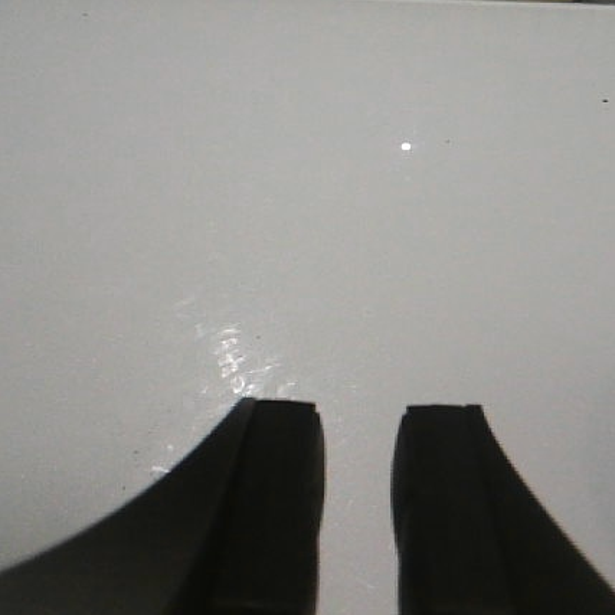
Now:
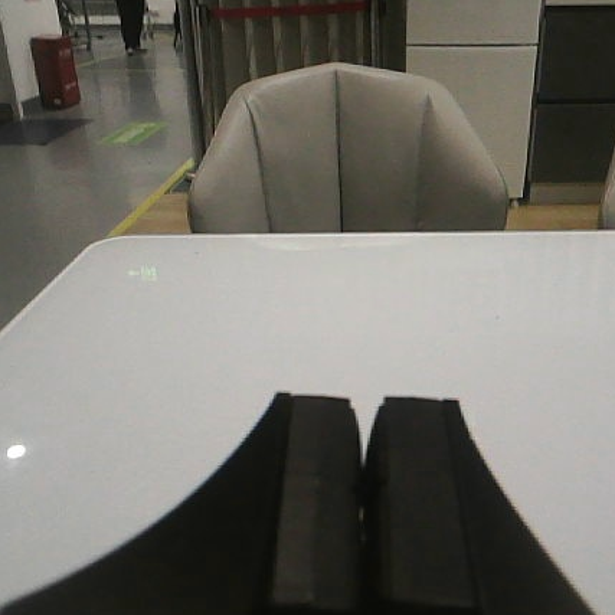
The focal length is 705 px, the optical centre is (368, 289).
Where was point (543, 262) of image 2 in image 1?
[508, 53]
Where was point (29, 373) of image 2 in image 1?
out of view
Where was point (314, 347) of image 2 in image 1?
[232, 179]
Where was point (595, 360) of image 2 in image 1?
[549, 209]
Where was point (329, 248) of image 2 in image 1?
[253, 15]
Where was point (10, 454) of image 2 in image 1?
out of view
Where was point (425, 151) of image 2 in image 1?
out of view
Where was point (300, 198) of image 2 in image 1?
out of view
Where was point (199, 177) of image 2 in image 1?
out of view
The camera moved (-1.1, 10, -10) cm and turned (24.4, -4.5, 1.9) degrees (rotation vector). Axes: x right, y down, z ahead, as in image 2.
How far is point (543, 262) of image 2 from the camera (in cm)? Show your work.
In image 1: (508, 53)
Lens distortion: small
Corrected for the turn = (508, 53) rotated by (-24.4, 4.5, -1.9) degrees = (556, 355)
Shift in y = 355 − 262 = 93 px
Pixels from centre = 355 − 289 = 66 px
Depth = (focal length × move down − pixels from centre × move ahead) ÷ shift = (705 × 10 − 66 × (-10)) ÷ 93 = (7050 − (-660)) ÷ 93 = 7710 ÷ 93 = 82.9 cm
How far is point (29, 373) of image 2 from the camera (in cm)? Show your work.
In image 1: out of view, so can't triangulate
Depth ≈ 61.0 cm
